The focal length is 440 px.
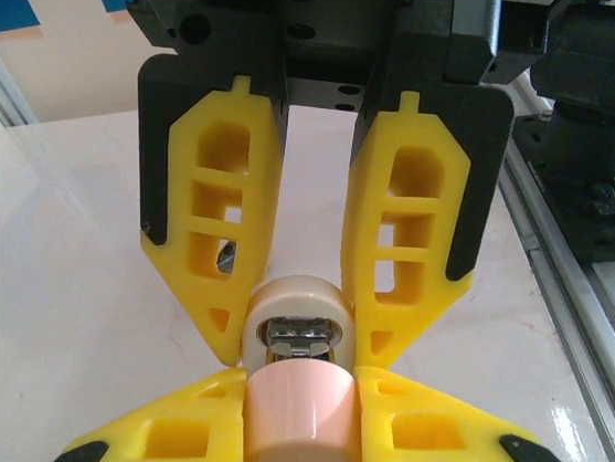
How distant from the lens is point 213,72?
0.084 metres

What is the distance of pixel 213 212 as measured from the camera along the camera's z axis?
10.0 cm

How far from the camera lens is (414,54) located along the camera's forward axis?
0.080 m

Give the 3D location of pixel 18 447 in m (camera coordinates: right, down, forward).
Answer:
(-0.188, 0.140, 0.274)

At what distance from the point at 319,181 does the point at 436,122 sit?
357 millimetres

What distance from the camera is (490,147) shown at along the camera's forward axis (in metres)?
0.085

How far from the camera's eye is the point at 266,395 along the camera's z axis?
76 millimetres

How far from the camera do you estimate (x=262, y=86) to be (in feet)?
0.276

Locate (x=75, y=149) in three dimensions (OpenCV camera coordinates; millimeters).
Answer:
(-321, -112, 589)

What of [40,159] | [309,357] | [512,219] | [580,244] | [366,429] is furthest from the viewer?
[40,159]

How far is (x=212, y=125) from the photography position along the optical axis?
8.6cm

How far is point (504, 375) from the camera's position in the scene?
26.3 centimetres

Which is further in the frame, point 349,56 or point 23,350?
point 23,350

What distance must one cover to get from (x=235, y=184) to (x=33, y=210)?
0.500 m

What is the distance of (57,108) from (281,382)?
0.815 meters

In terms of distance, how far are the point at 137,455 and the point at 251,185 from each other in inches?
2.04

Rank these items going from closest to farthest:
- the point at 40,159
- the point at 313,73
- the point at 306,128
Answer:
the point at 313,73 < the point at 306,128 < the point at 40,159

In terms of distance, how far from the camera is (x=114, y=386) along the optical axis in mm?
297

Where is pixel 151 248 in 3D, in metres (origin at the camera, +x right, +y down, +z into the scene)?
(-0.033, 0.004, 0.092)

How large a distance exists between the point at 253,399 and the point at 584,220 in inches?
13.54

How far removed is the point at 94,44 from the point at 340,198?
1.638 ft

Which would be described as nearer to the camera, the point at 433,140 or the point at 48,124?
the point at 433,140
